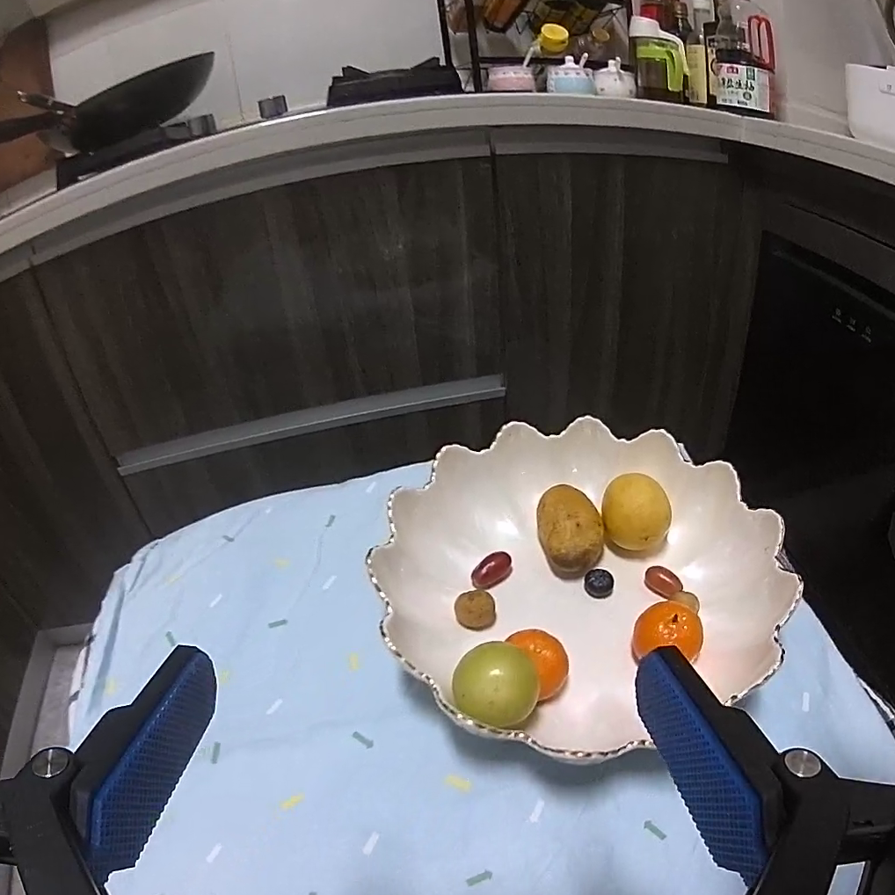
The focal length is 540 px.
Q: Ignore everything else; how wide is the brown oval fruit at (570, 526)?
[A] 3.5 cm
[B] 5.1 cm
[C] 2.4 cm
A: [B] 5.1 cm
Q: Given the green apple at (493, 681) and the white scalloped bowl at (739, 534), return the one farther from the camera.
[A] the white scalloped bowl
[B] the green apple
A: [A] the white scalloped bowl
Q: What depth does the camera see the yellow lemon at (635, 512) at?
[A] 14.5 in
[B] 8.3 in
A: [A] 14.5 in
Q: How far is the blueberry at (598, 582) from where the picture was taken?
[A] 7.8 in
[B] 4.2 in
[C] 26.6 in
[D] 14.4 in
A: [D] 14.4 in
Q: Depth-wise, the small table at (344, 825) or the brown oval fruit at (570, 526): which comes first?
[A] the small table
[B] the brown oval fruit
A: [A] the small table
